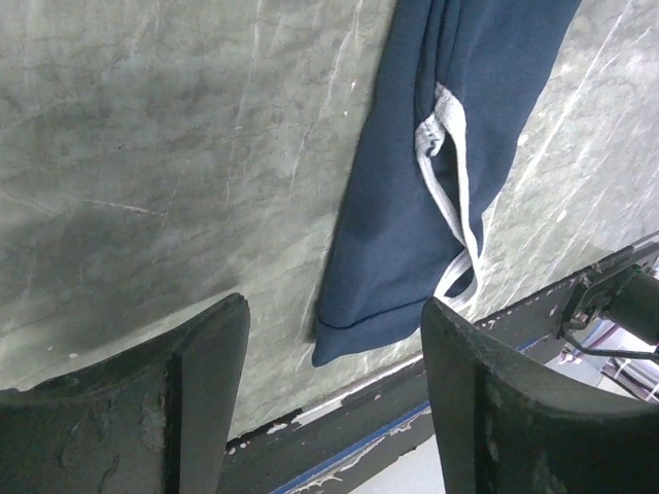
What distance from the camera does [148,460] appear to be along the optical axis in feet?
0.25

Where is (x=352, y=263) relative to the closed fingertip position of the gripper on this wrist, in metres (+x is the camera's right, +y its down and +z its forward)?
(0.008, -0.012, 0.027)

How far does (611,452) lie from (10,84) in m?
0.12

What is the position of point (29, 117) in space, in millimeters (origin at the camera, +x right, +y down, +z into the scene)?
(-66, -29, 101)

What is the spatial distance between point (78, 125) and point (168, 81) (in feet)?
0.08

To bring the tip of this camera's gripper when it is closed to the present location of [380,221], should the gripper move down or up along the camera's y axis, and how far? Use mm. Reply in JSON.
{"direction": "up", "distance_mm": 28}

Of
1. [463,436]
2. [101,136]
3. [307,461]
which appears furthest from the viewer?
[307,461]

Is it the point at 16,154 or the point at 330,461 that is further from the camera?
the point at 330,461

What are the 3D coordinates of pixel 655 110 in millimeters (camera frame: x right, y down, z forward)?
(234, -98, 306)

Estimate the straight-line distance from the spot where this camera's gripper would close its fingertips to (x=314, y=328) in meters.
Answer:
0.06

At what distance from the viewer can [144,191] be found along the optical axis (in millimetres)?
125

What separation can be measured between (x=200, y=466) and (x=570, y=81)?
0.779 ft

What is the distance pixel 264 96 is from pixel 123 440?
9.7 centimetres

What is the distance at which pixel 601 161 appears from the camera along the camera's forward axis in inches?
11.68

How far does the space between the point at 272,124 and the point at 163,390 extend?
0.09 m

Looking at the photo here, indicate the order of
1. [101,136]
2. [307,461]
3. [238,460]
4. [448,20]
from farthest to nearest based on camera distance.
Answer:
[307,461], [238,460], [448,20], [101,136]

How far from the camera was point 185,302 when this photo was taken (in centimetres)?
15.3

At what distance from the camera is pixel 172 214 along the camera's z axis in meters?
0.13

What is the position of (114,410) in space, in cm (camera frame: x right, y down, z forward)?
(-3.2, 2.4, 6.7)

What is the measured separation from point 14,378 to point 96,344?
0.02m

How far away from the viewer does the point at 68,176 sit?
0.11m

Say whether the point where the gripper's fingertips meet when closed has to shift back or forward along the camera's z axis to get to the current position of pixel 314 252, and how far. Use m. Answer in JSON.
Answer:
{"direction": "forward", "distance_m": 0.027}

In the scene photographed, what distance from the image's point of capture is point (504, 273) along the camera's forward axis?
11.58 inches

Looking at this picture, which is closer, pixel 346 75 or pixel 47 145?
pixel 47 145

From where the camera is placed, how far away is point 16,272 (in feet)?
0.38

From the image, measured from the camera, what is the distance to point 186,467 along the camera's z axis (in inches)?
3.72
